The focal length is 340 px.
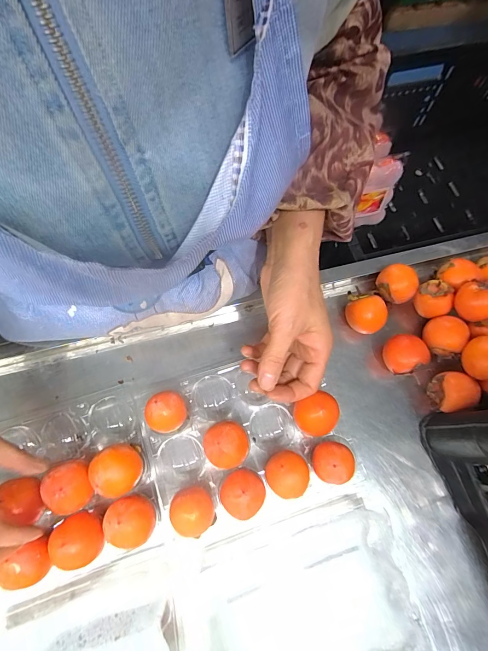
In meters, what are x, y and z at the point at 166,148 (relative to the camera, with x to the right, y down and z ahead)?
(-0.036, -0.083, 0.159)

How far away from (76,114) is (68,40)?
0.024 meters

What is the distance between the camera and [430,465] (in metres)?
0.355

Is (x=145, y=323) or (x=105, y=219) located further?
(x=145, y=323)

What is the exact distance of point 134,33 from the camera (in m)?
0.125

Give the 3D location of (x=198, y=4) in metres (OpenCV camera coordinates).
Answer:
(-0.018, -0.123, 0.131)

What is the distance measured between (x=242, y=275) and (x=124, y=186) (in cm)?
18.0

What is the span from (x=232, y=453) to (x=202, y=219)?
0.709ft

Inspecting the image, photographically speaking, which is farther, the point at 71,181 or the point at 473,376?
the point at 473,376

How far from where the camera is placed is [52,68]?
0.419 ft

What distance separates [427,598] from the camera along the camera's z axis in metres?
0.313

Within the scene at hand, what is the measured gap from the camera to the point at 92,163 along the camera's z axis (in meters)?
0.152

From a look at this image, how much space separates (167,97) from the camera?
145 millimetres

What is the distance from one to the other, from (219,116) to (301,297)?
13.6 centimetres

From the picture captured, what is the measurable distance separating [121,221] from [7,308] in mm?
214

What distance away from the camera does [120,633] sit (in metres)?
0.270

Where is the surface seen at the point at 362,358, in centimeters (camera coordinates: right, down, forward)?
(13.9, 3.9, 39.9)

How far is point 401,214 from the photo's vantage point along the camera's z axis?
0.740 m

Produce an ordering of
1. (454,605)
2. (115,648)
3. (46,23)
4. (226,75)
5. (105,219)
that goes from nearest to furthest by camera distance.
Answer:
(46,23), (226,75), (105,219), (115,648), (454,605)

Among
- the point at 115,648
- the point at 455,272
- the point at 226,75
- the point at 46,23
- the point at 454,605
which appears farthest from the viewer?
the point at 455,272

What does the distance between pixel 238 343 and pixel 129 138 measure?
27.0 cm

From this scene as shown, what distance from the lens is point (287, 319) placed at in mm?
257

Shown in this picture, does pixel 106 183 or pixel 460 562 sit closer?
pixel 106 183
